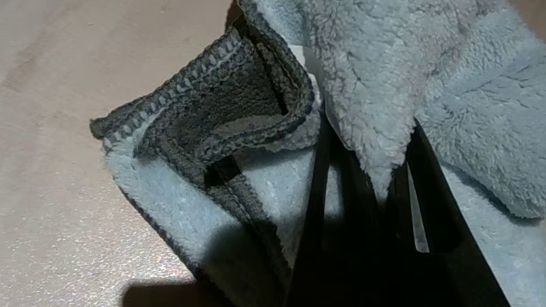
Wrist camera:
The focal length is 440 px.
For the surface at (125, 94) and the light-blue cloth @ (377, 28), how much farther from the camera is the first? I'd say 2.0 inches.
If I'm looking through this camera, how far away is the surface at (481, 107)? 4.5 inches or so.
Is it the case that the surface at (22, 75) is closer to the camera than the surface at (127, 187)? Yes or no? no
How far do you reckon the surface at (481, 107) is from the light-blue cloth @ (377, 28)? That's roughly 1.6 inches.
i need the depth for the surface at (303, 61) That's 4.5 inches.
